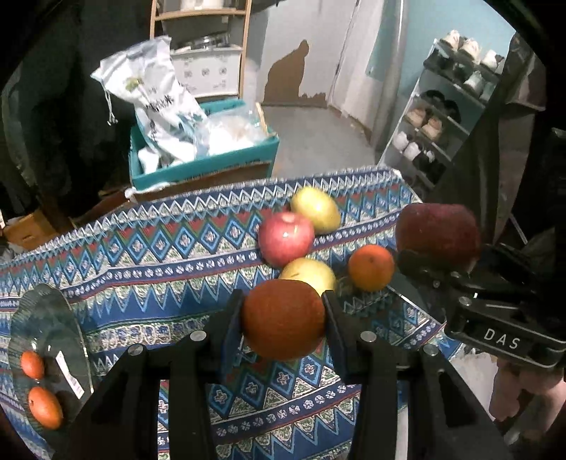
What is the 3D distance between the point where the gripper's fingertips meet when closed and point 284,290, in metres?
0.032

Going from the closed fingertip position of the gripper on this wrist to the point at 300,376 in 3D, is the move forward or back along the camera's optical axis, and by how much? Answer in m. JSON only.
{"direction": "forward", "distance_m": 0.084}

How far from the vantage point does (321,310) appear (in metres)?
0.099

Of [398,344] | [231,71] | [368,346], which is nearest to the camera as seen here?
[368,346]

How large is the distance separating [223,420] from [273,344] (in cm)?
17.4

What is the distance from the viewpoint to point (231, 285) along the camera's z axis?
0.269m

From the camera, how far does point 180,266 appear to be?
0.262m

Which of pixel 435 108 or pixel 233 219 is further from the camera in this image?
pixel 435 108

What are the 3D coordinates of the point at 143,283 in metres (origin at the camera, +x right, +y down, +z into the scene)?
(-0.174, 0.057, 0.229)

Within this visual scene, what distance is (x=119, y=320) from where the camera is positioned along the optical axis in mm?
189

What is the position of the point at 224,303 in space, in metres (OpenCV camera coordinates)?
(-0.070, 0.079, 0.253)

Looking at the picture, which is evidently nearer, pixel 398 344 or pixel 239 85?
pixel 398 344

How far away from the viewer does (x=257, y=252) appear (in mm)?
304

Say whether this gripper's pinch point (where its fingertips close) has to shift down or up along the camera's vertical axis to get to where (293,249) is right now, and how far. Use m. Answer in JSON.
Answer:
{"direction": "up", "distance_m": 0.022}

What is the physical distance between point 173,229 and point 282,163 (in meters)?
0.846

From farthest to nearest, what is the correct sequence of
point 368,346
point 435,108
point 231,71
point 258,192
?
point 435,108 > point 231,71 > point 258,192 > point 368,346

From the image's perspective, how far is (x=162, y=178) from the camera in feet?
1.273

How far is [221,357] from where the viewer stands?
0.069m

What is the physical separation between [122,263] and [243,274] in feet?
0.551

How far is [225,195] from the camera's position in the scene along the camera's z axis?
321 mm

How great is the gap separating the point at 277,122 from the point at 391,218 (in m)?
1.189

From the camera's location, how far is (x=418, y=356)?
63mm

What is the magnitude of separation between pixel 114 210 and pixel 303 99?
1.598 m

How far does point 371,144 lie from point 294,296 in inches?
61.02

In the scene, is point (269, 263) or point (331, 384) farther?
point (269, 263)

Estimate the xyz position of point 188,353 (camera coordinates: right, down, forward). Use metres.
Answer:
(-0.034, 0.041, 0.065)

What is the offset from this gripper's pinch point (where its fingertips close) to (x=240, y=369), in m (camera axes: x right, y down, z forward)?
(-0.046, 0.112, 0.079)
